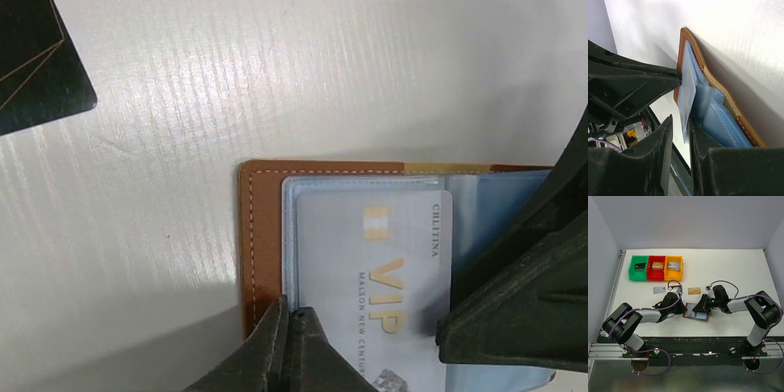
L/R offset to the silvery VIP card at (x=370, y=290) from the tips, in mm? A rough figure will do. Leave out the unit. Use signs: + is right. +25
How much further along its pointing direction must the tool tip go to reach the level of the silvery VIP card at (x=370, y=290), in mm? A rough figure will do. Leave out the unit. 11
